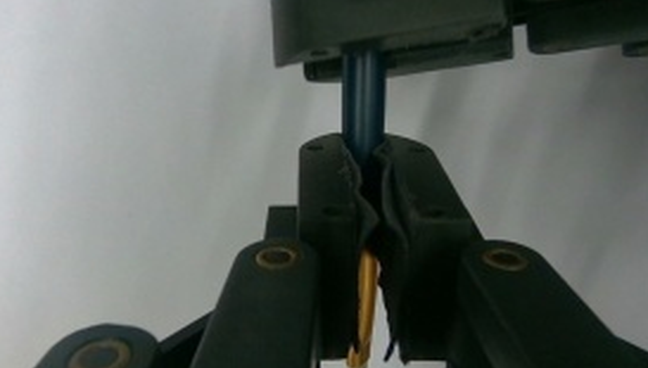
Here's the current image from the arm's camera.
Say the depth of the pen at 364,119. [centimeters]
Close to 9.1 centimeters.

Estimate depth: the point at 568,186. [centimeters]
The point at 568,186 sits about 15.1 centimeters away.

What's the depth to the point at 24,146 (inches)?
Its depth is about 6.1 inches.

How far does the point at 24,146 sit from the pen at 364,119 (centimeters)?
roughly 11.6 centimeters

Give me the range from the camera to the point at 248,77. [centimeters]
Maybe 14.9 centimeters.

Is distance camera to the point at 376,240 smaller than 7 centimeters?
no

